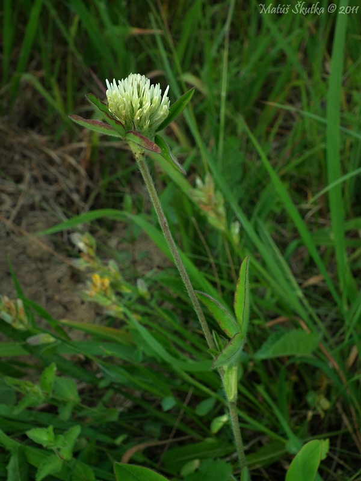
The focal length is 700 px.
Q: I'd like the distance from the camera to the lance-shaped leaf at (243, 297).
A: about 294 mm
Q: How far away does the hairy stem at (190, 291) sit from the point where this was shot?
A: about 293 mm
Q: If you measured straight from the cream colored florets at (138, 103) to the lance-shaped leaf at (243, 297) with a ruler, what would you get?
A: about 91 mm
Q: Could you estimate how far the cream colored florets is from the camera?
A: about 268 mm
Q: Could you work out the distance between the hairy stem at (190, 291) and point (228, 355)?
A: about 31 mm
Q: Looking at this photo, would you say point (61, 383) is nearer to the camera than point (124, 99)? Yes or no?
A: no
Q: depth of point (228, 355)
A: about 283 mm
